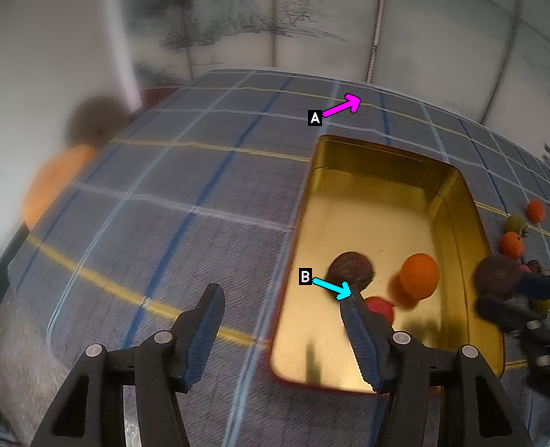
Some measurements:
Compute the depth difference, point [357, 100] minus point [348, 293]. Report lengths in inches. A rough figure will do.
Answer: 13
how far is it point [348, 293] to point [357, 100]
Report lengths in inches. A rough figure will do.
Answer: 17
